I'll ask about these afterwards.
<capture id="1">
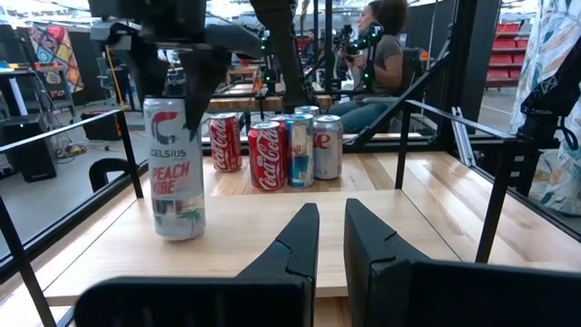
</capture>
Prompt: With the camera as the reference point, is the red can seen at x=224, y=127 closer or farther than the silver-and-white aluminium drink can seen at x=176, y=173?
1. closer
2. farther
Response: 2

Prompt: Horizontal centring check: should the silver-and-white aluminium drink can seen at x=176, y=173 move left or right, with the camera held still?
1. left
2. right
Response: 2

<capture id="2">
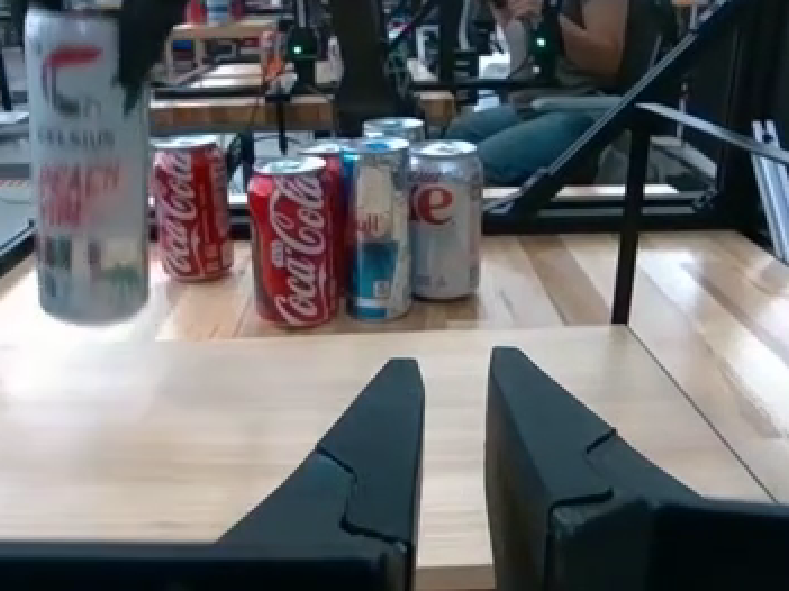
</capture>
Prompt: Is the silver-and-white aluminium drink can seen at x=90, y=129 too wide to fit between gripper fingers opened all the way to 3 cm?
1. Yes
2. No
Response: 1

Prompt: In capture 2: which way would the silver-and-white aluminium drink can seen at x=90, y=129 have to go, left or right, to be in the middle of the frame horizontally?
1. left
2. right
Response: 2

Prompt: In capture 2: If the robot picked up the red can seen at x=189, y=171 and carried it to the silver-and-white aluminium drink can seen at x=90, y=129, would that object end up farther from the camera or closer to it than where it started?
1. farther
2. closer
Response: 2

